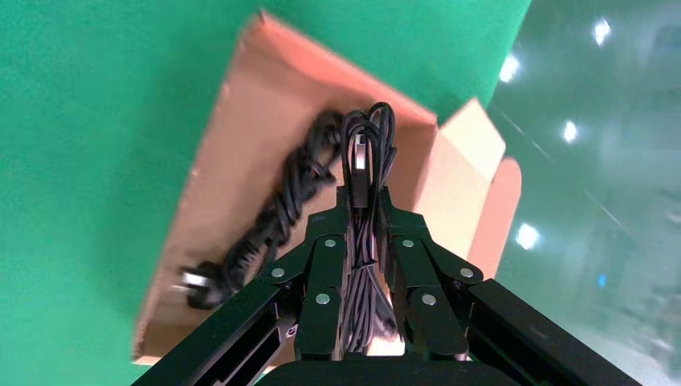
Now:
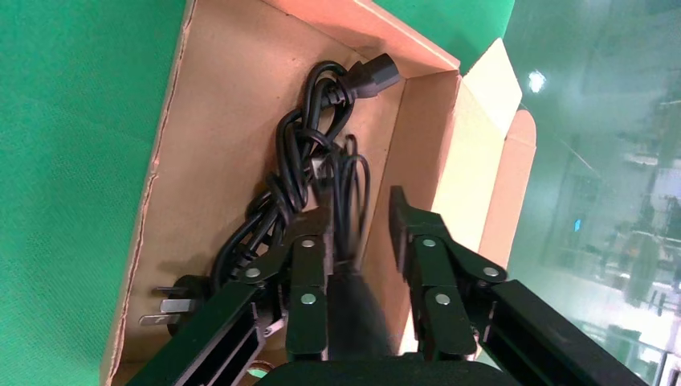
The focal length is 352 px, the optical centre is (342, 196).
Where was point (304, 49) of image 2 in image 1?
[313, 101]
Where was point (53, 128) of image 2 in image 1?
[131, 145]
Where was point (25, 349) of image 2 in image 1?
[89, 297]
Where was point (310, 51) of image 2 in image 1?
[317, 102]
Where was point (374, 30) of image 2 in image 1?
[365, 90]
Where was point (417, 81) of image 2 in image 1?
[402, 130]
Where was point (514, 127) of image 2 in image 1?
[499, 173]
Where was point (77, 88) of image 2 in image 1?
[150, 120]
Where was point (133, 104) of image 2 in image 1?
[184, 132]
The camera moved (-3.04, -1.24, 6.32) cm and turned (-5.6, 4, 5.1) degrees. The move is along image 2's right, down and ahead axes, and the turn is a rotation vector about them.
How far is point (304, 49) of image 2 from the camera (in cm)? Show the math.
In image 1: (313, 101)
Lens distortion: small
Without the rotation = (313, 101) rotated by (5.6, -4, -5.1) degrees = (276, 66)
Shift in x = 276 - 304 = -28 px
Pixels from centre = 276 - 342 = -66 px
Depth = (focal length × move right - pixels from centre × move ahead) / shift = (352 × (-3.04) - (-66) × 6.32) / (-28) = (-1070.08 - (-417.12)) / (-28) = -652.96 / (-28) = 23.3 cm
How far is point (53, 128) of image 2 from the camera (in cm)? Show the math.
In image 1: (131, 145)
Lens distortion: small
Without the rotation = (131, 145) rotated by (5.6, -4, -5.1) degrees = (86, 128)
Shift in x = 86 - 53 = 33 px
Pixels from centre = 86 - 342 = -256 px
Depth = (focal length × move right - pixels from centre × move ahead) / shift = (352 × (-3.04) - (-256) × 6.32) / 33 = (-1070.08 - (-1617.92)) / 33 = 547.84 / 33 = 16.6 cm
